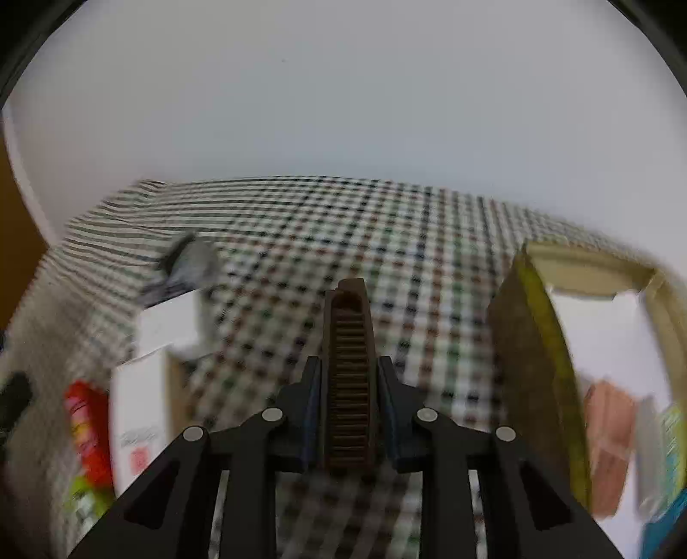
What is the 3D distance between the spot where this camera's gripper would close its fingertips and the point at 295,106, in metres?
0.211

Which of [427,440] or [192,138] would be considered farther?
[192,138]

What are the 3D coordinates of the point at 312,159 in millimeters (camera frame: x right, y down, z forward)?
(-30, -126, 228)

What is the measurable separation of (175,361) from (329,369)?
7.3cm

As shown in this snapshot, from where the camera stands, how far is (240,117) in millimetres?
191

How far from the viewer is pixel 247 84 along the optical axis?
0.167 m

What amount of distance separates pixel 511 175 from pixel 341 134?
0.181m

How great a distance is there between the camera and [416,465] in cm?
6.5

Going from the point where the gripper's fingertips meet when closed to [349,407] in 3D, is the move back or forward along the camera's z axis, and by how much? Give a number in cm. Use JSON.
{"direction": "back", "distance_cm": 3.2}

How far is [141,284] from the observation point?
134 millimetres

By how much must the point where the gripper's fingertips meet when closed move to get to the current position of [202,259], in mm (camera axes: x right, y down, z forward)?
(-87, -56, 15)

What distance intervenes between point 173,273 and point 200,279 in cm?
2.4

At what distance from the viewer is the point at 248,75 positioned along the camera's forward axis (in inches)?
6.31

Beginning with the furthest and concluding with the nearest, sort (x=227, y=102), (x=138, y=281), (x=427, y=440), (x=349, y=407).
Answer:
1. (x=227, y=102)
2. (x=138, y=281)
3. (x=349, y=407)
4. (x=427, y=440)

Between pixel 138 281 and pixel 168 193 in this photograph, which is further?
pixel 168 193

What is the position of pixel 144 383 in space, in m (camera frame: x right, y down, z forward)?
(-0.090, 0.041, 0.090)

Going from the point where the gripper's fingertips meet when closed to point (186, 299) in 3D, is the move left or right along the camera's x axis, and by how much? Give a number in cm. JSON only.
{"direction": "left", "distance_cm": 8.4}

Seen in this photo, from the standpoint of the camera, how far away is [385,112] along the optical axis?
0.190m

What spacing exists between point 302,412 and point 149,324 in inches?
3.84

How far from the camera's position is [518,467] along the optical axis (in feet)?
0.168

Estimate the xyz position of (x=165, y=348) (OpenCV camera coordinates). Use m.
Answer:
(-0.084, 0.026, 0.103)

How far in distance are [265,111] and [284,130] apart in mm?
27

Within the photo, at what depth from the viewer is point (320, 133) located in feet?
0.684

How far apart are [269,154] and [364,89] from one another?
10.8 centimetres

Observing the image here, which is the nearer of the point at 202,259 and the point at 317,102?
the point at 202,259

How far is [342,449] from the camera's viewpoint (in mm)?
89

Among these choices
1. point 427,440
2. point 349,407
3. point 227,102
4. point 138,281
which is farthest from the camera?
point 227,102
